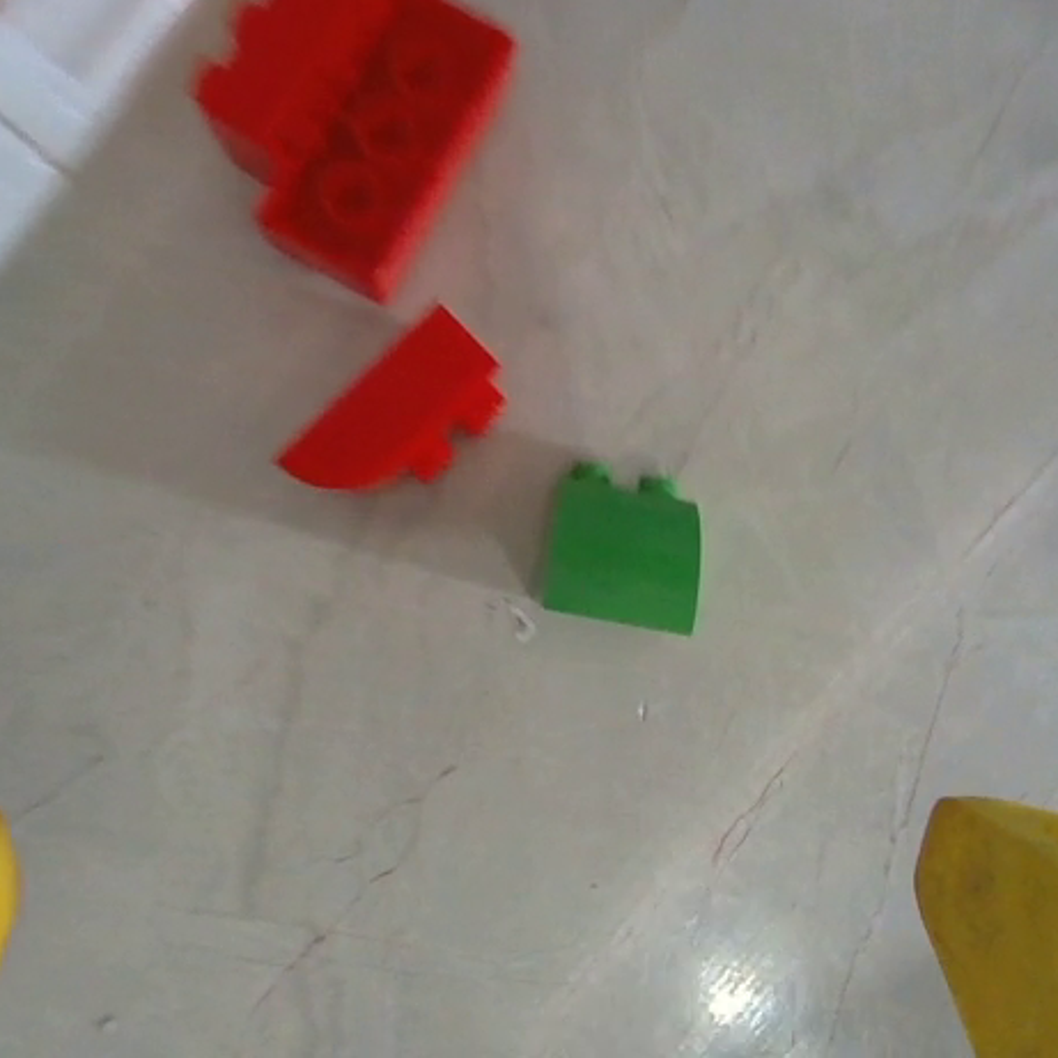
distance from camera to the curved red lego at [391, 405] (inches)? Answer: 7.3 in.
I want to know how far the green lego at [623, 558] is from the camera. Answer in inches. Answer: 7.3 in.
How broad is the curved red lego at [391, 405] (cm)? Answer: 2.5 cm.
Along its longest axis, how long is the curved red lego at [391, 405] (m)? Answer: 0.042 m.
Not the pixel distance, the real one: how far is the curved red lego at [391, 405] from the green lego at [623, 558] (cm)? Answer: 5.7 cm.
